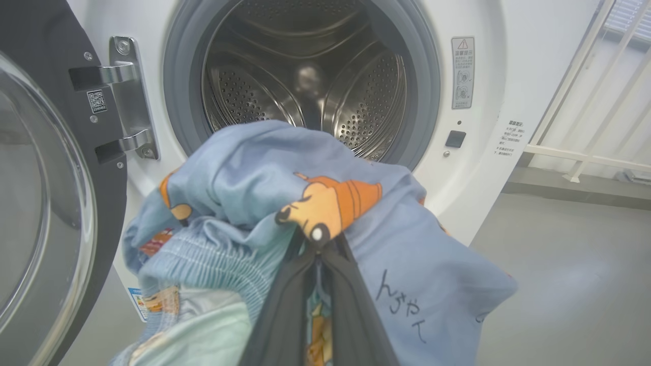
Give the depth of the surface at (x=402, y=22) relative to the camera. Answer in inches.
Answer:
Looks like 10.3 inches.
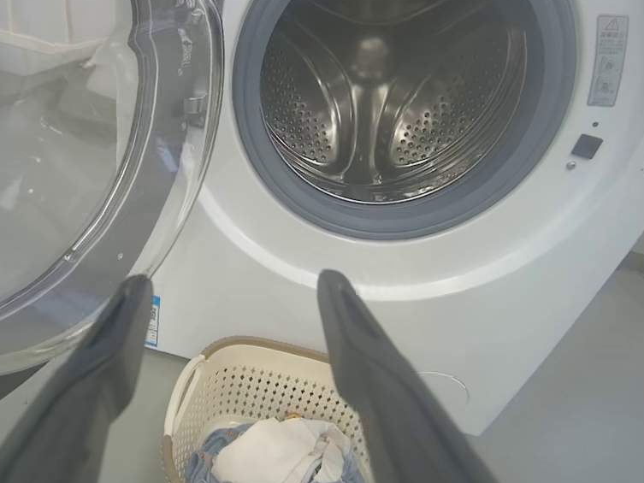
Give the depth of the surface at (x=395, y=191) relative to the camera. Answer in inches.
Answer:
Looks like 22.0 inches.
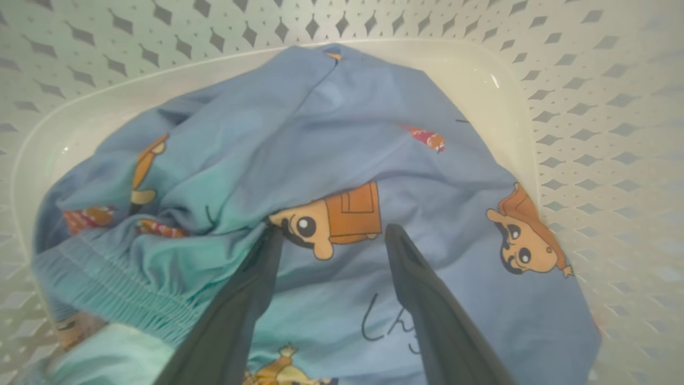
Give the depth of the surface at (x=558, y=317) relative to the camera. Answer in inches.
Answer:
Looks like 4.7 inches.
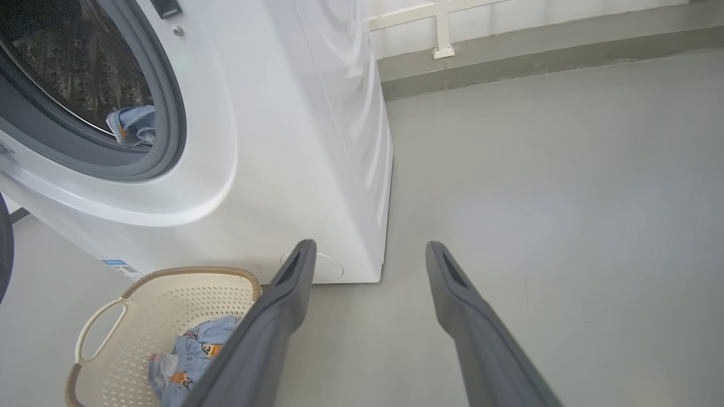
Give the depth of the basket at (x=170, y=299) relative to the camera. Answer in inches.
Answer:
Looks like 20.1 inches.
